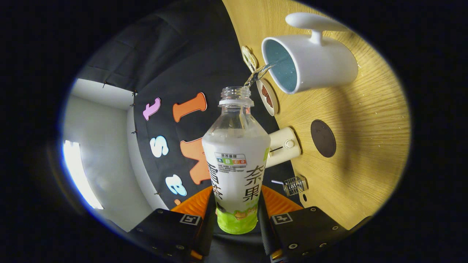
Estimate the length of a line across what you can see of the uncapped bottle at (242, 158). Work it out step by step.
Real size ≈ 5.0 cm
Edge pixels: (207, 166), (268, 154)
Apparent size = √((268 − 207)² + (166 − 154)²) = 62 px
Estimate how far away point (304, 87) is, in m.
0.084
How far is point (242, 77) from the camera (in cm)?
69.9
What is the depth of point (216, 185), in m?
0.098
